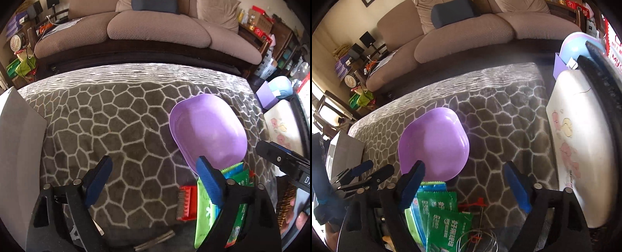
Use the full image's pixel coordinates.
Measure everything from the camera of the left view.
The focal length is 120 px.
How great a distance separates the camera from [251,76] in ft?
2.834

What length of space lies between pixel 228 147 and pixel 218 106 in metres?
0.074

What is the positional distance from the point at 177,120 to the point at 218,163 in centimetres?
9.6

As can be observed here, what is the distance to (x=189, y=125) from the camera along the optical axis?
18.5 centimetres

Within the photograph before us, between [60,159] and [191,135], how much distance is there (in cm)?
20.9

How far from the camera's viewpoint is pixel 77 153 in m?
0.146

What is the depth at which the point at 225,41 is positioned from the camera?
56.3 cm

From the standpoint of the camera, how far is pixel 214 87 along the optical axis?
239 mm

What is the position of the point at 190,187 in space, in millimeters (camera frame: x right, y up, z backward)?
(48, -83, -136)

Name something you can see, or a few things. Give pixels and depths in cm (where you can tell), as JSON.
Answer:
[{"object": "bristly brush", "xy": [182, 204], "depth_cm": 12.9}, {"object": "grey box", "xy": [19, 155]}, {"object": "sofa", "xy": [155, 29], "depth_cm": 49.8}, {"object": "purple plastic bowl", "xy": [208, 131], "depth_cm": 18.5}, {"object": "grey honeycomb-patterned cloth", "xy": [116, 126], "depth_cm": 17.4}]

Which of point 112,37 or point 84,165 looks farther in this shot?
point 112,37

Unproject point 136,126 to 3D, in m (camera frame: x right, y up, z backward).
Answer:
(-0.026, -0.003, -0.177)

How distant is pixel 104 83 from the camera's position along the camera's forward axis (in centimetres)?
21.0

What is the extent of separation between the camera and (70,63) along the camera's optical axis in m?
0.595

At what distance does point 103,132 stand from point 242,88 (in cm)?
36.1

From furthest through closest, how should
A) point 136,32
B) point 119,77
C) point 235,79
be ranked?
point 136,32 > point 235,79 > point 119,77

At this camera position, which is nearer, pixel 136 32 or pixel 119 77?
pixel 119 77

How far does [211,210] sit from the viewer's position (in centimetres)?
11.0
